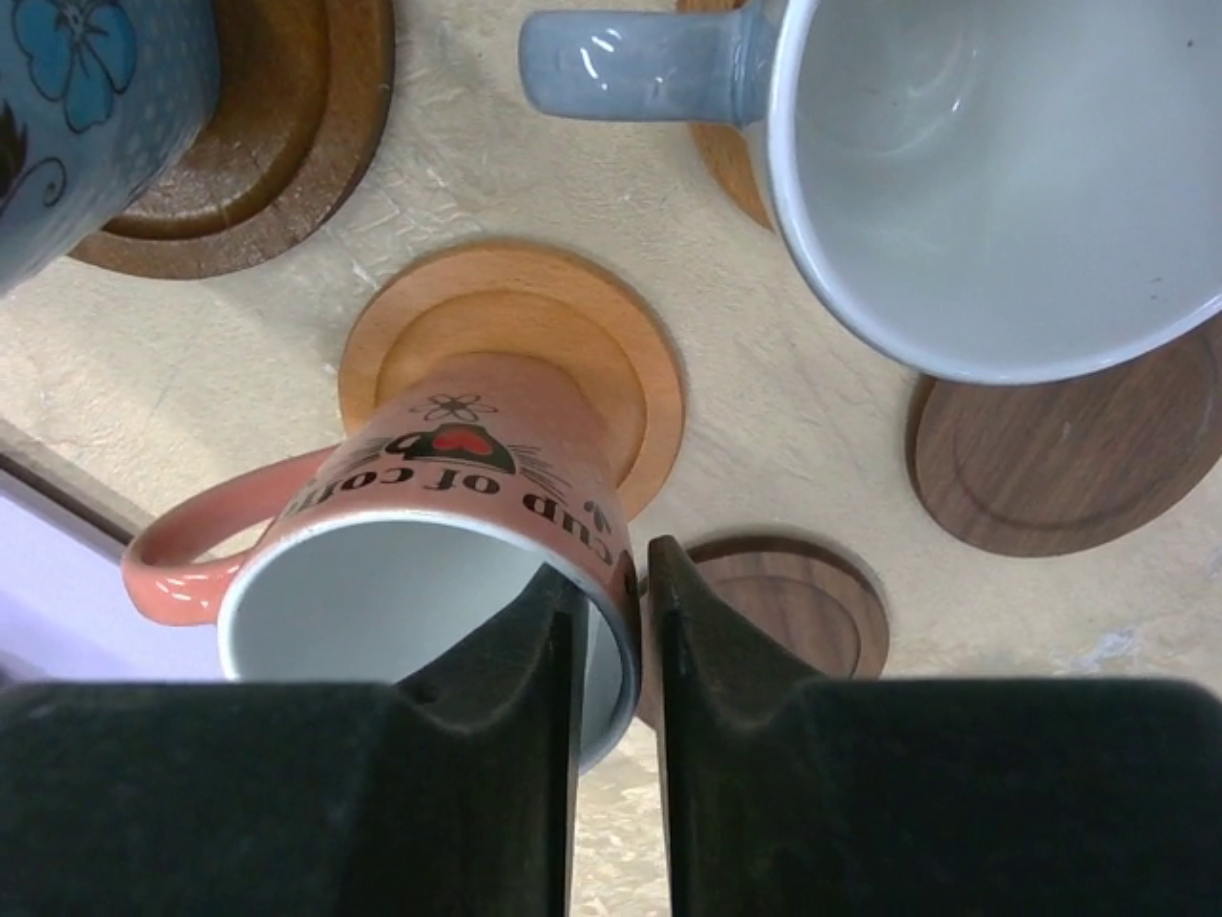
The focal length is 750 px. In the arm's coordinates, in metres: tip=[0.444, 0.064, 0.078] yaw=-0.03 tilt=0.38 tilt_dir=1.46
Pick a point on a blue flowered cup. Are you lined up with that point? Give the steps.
Blue flowered cup: at (107, 81)
Where the gripper would land: (617, 548)
Offset right in the image ≈ -0.068 m
Offset up in the image ≈ 0.084 m
Image right, in the arm's axes = (cos(yaw), sin(yaw)) = (cos(-0.03), sin(-0.03)) = (1.000, -0.030)
Image up, in the arm's axes = (-sin(yaw), cos(yaw)) = (0.030, 1.000)
Move = offset right · image right + offset up · image up = -0.068 · (1.000, -0.030) + 0.084 · (0.030, 1.000) = (-0.065, 0.086) m
Target = tip + move = (0.444, 0.064) + (-0.065, 0.086) = (0.379, 0.150) m
Length of the move = √((-0.065)² + 0.086²) = 0.108 m
Lined up (within 0.02 m)? 0.108 ≥ 0.02, so no
